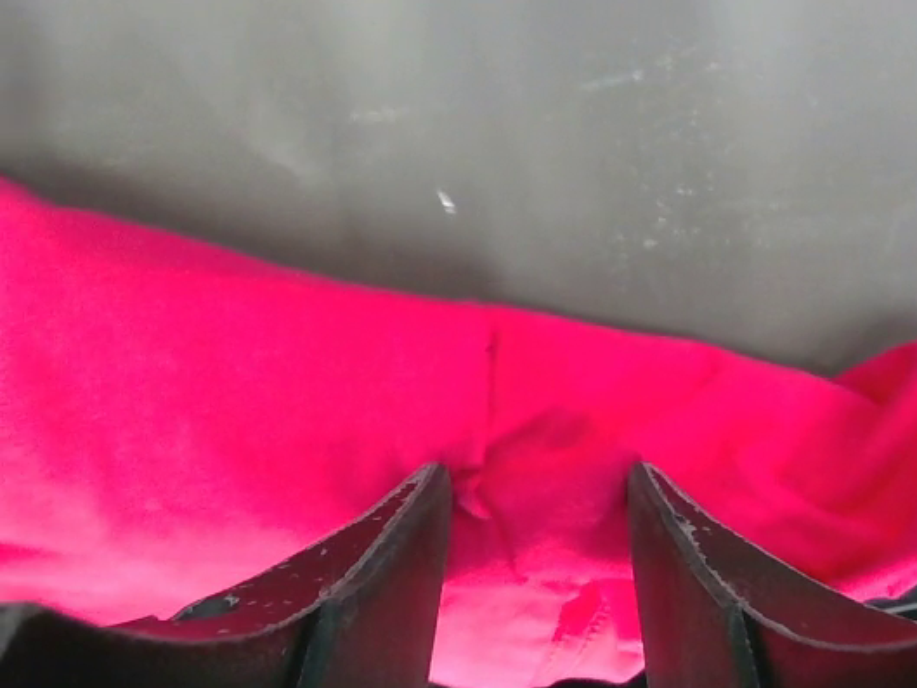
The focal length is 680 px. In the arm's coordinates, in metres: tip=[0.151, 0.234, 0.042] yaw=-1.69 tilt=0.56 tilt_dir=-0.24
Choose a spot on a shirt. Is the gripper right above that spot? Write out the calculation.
Shirt: pixel (546, 447)
Going straight down, the gripper lands at: (537, 471)
Gap right in the picture ≈ 0.002 m
Gap up in the picture ≈ 0.004 m
Picture right, in the arm's axes = (cos(yaw), sin(yaw)) = (cos(-1.69), sin(-1.69)) = (-0.119, -0.993)
Picture up, in the arm's axes = (-sin(yaw), cos(yaw)) = (0.993, -0.119)
Move = gap right * picture right + gap up * picture up = 0.002 * (-0.119, -0.993) + 0.004 * (0.993, -0.119) = (0.004, -0.002) m
Target = tip + move = (0.151, 0.234) + (0.004, -0.002) = (0.155, 0.232) m
Length of the move = sqrt(0.004^2 + (-0.002)^2) = 0.004 m
Lined up (within 0.02 m)? 0.004 < 0.02, so yes
